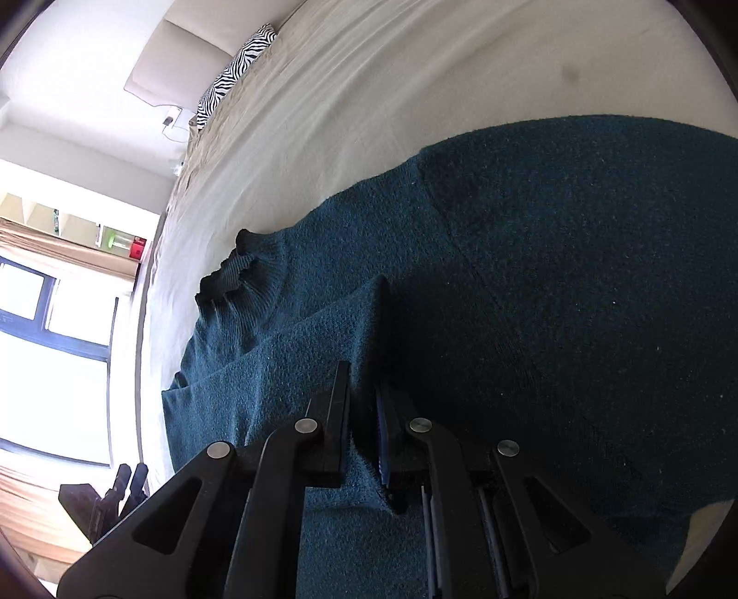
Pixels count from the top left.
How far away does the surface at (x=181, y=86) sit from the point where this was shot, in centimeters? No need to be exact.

around 105 cm

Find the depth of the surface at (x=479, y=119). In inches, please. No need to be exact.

around 5 in

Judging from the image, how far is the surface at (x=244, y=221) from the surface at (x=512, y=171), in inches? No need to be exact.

around 10 in

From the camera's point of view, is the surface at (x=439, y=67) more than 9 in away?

nope

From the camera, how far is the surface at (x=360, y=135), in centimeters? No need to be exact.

around 18 cm

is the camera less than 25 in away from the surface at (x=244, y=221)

yep

